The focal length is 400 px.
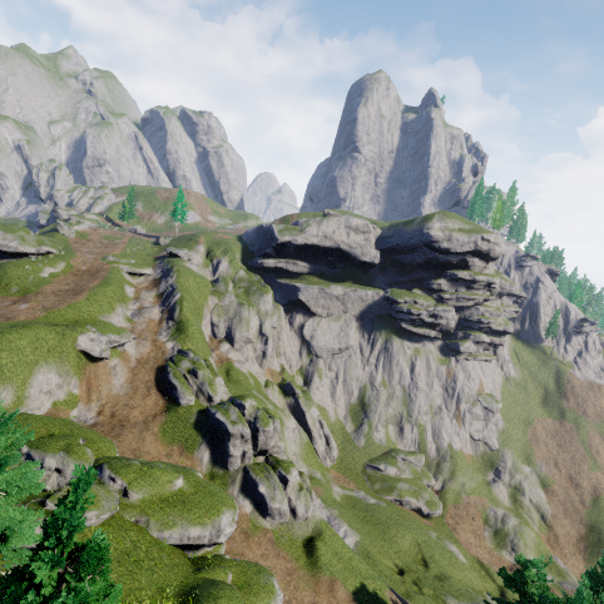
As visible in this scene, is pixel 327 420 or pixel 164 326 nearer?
pixel 164 326

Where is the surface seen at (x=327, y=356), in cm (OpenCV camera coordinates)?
(436, 966, 7197)

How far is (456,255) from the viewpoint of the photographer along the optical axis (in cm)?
7366

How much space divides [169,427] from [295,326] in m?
36.8

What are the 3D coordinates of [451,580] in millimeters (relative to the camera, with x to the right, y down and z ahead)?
(16486, 31027, 46724)

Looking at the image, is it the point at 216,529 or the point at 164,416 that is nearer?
the point at 216,529

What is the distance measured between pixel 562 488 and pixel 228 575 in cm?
6806

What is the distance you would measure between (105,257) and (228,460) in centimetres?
4123

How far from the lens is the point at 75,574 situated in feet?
33.6

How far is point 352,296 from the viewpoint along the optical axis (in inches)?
2922

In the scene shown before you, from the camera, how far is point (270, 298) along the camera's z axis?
68.3 metres

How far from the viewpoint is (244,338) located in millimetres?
62530

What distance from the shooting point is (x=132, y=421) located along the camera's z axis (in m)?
39.2

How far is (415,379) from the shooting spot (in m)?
73.4

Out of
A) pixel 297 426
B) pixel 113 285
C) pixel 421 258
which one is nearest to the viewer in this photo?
pixel 113 285

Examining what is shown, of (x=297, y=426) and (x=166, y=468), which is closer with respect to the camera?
(x=166, y=468)

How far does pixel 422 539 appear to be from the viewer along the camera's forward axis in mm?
51897

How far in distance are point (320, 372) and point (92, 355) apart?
39.9 m

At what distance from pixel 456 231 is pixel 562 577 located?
174 feet

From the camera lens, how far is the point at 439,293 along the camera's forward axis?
2994 inches

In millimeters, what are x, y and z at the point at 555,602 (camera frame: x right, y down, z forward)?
(16202, 19301, 27572)

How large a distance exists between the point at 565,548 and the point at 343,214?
6266cm

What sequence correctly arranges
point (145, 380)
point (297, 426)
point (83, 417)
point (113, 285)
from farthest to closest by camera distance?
point (297, 426) > point (113, 285) > point (145, 380) > point (83, 417)
